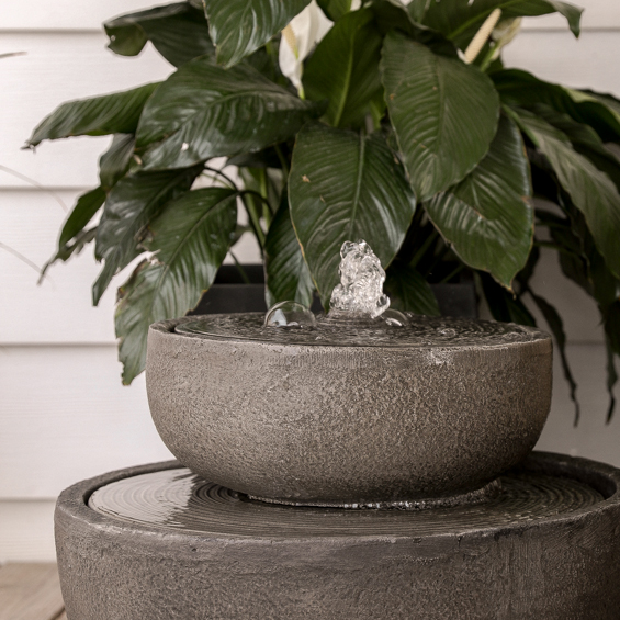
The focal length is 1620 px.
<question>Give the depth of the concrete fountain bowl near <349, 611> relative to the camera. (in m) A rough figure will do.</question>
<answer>approximately 1.3 m</answer>
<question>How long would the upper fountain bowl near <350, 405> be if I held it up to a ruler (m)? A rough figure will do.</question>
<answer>approximately 0.3 m</answer>
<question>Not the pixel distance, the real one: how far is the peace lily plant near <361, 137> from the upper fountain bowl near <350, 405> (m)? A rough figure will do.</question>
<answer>approximately 0.3 m</answer>
